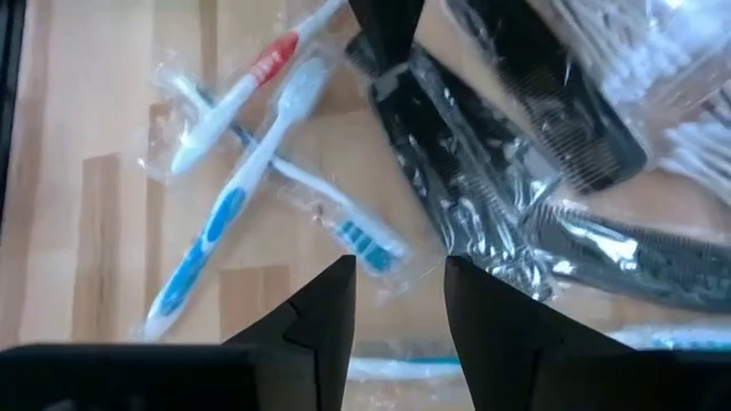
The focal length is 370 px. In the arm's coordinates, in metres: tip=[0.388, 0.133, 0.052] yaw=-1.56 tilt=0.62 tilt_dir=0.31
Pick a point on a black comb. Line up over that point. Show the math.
Black comb: pixel (597, 153)
Where the gripper would land: (416, 277)
Gap right in the image ≈ 0.081 m
Gap up in the image ≈ 0.052 m
Image right, in the arm's axes = (cos(yaw), sin(yaw)) = (cos(-1.56), sin(-1.56)) = (0.011, -1.000)
Image up, in the arm's axes = (-sin(yaw), cos(yaw)) = (1.000, 0.011)
Move = gap right · image right + gap up · image up = 0.081 · (0.011, -1.000) + 0.052 · (1.000, 0.011) = (0.053, -0.080) m
Goal = tip + move = (0.388, 0.133) + (0.053, -0.080) = (0.441, 0.053) m
Length of the move = √(0.053² + (-0.080)²) = 0.096 m
Lined up before moving (within 0.02 m)? 0.096 ≥ 0.02, so no
